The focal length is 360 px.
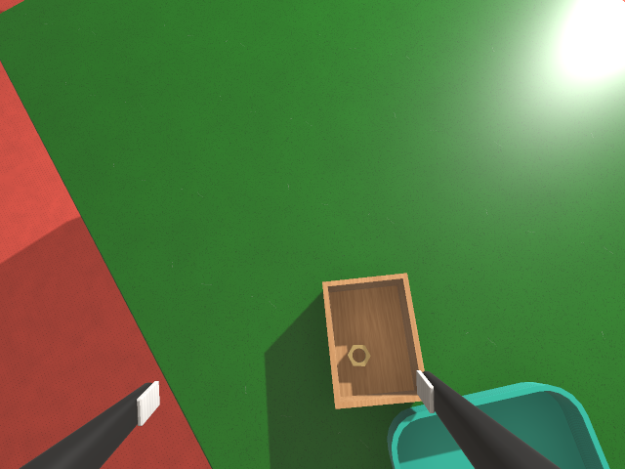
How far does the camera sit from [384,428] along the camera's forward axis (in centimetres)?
34.2

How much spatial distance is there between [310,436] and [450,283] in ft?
0.670

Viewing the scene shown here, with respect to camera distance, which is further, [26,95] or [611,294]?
[26,95]

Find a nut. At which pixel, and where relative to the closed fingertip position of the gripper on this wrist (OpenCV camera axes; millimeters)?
(366, 356), offset (62, 53, 197)

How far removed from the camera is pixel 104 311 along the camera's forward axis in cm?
124.6

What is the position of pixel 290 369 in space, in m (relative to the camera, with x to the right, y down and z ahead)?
(-0.022, 0.135, 0.364)

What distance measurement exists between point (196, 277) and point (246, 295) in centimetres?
6.0

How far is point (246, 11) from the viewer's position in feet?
1.678

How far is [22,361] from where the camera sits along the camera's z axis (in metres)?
1.216

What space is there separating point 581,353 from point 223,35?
0.563 metres

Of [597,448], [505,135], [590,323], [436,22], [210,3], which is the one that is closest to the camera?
[597,448]

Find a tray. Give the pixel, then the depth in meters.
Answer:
(383, 336), 0.364 meters

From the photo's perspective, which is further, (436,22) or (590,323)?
(436,22)

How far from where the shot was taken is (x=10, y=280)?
1.306 metres

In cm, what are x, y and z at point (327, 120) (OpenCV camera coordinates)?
(1.9, -14.0, 44.8)

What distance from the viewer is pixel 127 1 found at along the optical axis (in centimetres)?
53.5

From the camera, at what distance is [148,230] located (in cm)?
42.2

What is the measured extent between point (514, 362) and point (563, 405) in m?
0.050

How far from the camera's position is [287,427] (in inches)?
13.73
